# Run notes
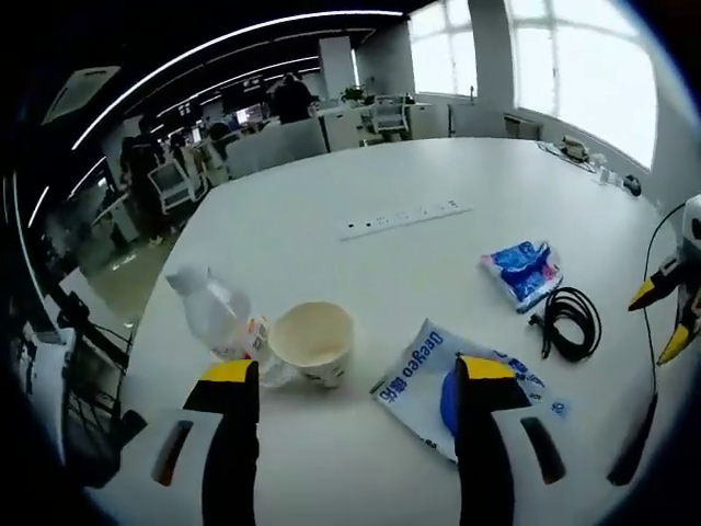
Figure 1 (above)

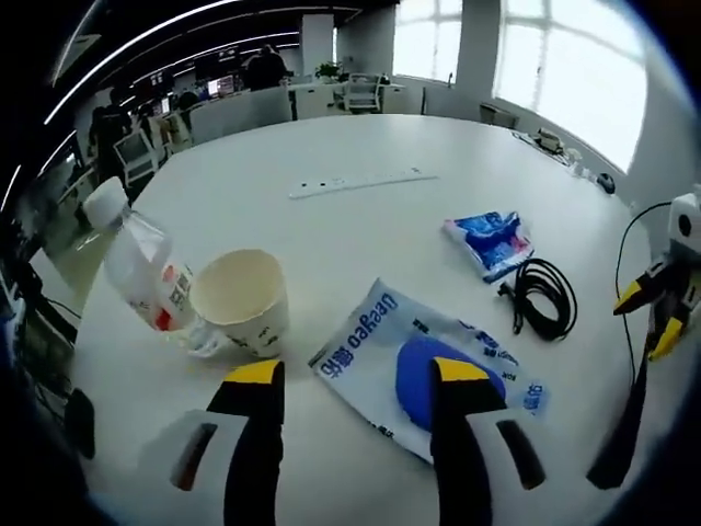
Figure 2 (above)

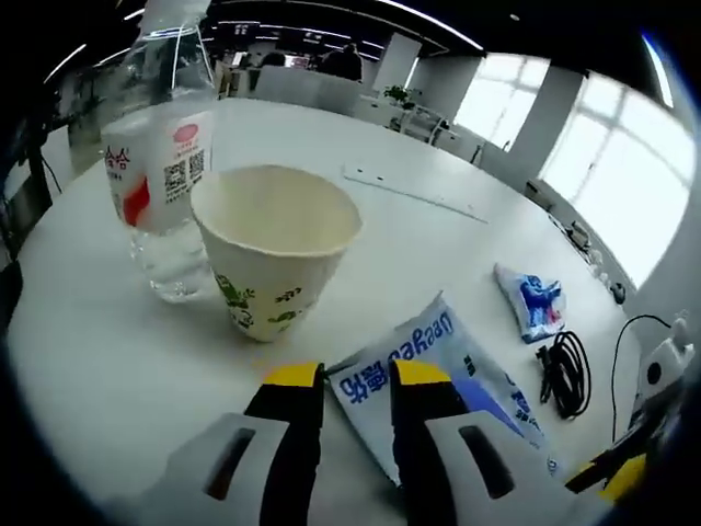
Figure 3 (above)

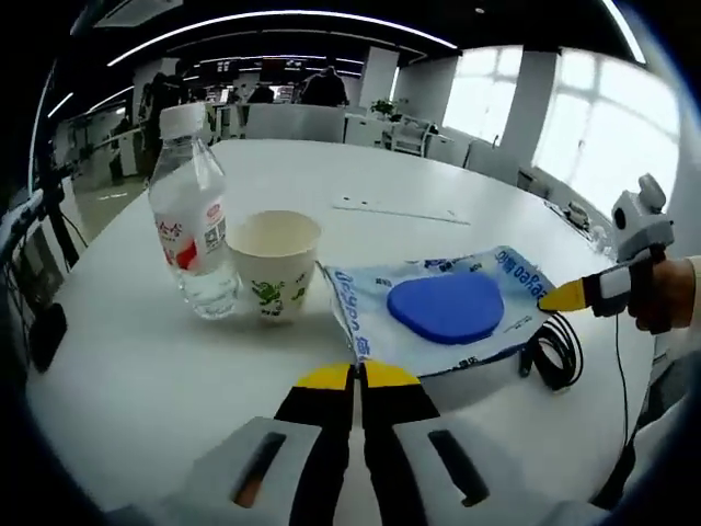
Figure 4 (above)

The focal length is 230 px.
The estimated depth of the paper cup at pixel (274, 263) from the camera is 0.144 metres.
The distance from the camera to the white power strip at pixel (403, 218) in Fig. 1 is 0.437 metres.
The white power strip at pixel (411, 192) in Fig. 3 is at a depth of 0.352 metres.
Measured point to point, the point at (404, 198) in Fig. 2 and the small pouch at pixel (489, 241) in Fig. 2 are 0.155 metres apart.
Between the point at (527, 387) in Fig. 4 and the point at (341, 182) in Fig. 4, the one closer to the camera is the point at (527, 387) in Fig. 4.
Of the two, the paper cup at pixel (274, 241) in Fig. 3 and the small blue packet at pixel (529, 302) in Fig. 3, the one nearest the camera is the paper cup.
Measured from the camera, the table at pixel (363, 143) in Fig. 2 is 0.549 metres away.
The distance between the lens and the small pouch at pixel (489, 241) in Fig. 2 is 0.269 metres.
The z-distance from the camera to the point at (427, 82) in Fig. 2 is 2.594 metres.
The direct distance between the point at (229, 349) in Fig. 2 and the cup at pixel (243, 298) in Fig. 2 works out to 0.064 metres.
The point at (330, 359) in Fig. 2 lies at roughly 0.174 metres from the camera.
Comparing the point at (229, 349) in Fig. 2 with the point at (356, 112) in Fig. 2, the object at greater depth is the point at (356, 112) in Fig. 2.
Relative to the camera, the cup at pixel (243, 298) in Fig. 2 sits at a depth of 0.171 metres.
